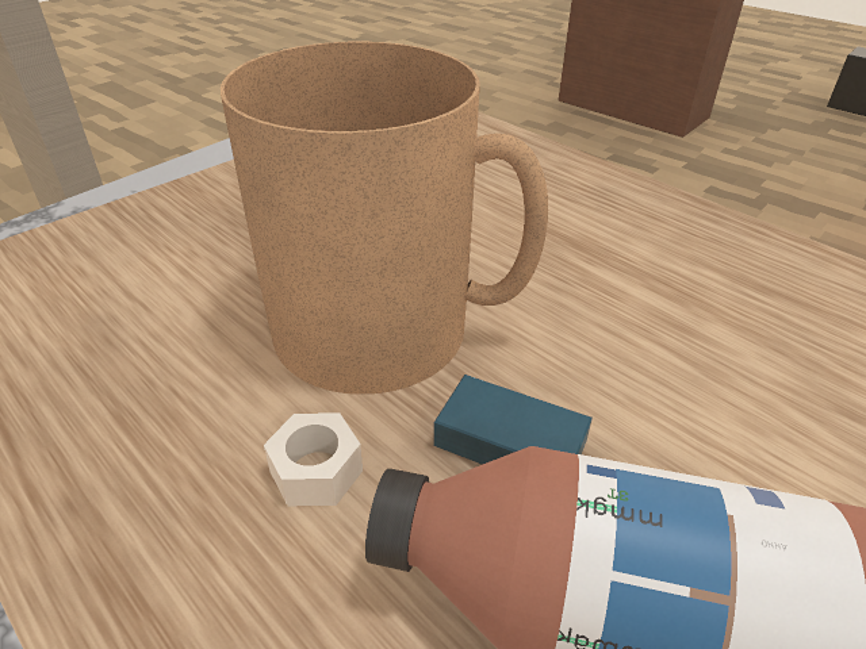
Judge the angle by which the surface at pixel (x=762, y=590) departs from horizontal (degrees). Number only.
30
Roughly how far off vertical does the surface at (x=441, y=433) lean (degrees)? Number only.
1
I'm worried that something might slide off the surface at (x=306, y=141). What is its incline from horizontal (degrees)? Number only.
90
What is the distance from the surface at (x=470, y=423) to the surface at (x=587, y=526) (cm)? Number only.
9.0
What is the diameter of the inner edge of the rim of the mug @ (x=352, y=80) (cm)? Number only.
9.6
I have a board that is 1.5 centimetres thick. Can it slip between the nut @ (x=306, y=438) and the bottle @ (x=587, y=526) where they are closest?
Yes.
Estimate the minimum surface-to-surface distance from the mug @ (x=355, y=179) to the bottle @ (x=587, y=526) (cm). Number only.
6.9
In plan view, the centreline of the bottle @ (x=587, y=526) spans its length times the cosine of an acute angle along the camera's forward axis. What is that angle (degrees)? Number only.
77
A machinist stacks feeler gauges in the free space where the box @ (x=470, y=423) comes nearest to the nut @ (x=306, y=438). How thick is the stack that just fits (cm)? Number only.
3.1
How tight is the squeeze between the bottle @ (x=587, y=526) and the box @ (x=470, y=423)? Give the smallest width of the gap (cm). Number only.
1.5
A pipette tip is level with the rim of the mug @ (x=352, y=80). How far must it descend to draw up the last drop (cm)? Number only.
11.8
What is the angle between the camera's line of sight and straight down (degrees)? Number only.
50
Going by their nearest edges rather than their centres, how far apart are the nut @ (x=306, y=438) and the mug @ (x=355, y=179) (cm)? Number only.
2.7
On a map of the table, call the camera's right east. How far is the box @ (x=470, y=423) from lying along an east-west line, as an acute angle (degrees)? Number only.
26
